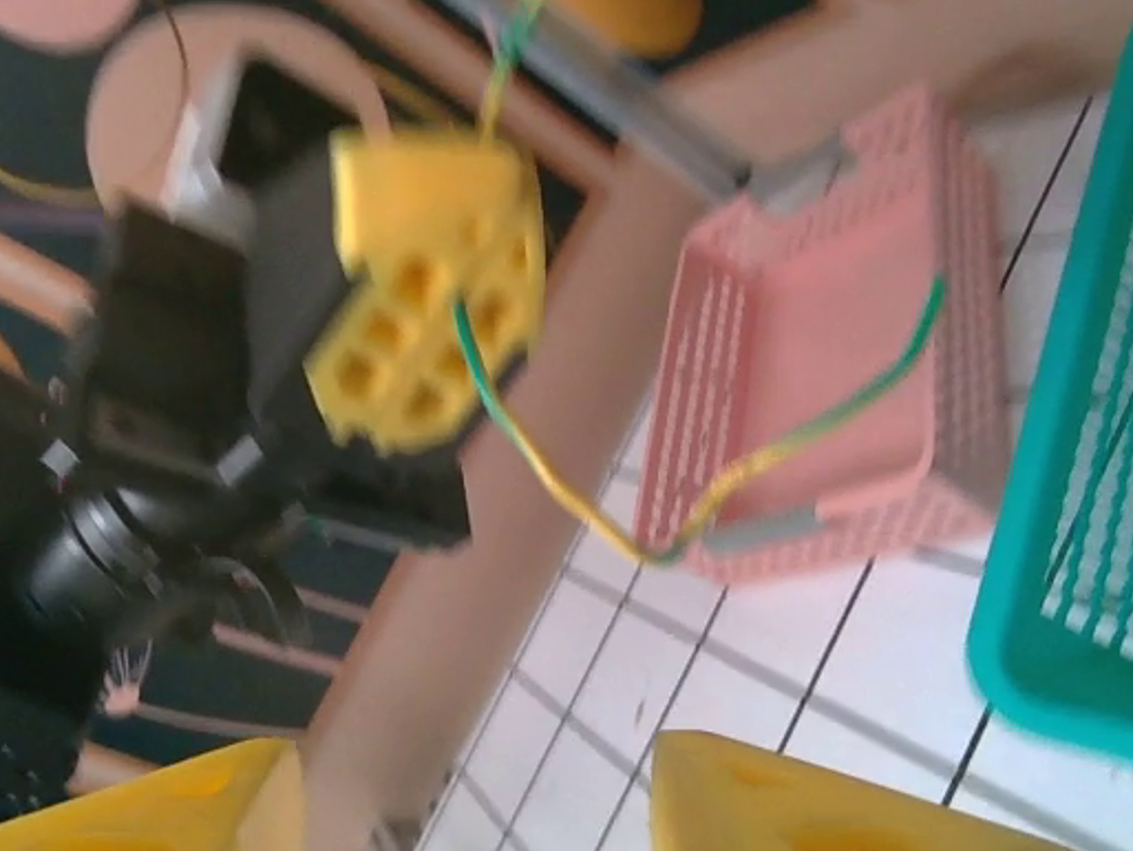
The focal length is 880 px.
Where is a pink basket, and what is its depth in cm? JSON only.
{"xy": [798, 306], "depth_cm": 66.4}
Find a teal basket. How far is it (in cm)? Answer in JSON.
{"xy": [1063, 642], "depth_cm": 32.3}
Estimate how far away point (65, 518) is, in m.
0.237
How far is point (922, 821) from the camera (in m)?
0.069
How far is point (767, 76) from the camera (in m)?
0.719
